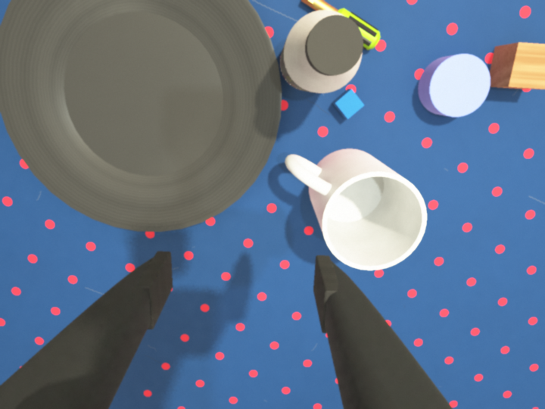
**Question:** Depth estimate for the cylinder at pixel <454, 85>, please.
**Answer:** 336 millimetres

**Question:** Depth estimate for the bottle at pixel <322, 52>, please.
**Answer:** 208 millimetres

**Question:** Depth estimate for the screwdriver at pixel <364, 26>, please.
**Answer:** 331 millimetres

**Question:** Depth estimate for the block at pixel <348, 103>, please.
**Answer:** 349 millimetres

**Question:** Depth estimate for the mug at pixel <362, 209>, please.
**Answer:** 394 millimetres

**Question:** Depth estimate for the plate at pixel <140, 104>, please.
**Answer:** 362 millimetres

